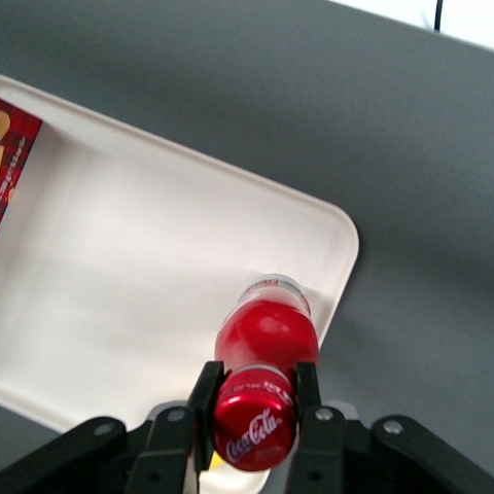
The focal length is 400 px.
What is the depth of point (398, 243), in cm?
34.0
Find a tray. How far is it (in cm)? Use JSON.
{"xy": [134, 237], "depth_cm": 35.4}
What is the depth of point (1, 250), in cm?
36.2
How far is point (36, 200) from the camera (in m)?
0.362
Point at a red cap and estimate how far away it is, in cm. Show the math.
Pixel: (255, 424)
Edge pixels: (254, 366), (254, 470)
Apparent size = 470 - 366 = 104 px
Physical size ~ 3.1 cm
Distance = focal length * physical size / apparent size = 400 * 3.1 / 104 = 11.9 cm
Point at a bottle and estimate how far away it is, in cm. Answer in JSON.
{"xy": [267, 334], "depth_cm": 17.0}
